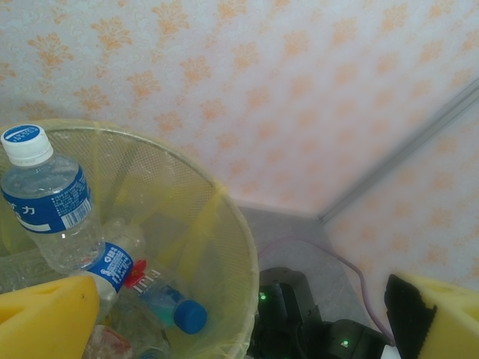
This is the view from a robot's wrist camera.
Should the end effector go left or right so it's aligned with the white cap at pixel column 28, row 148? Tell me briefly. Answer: From what I can see, left.
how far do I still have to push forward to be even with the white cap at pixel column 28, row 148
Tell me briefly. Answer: 0.142 m forward.
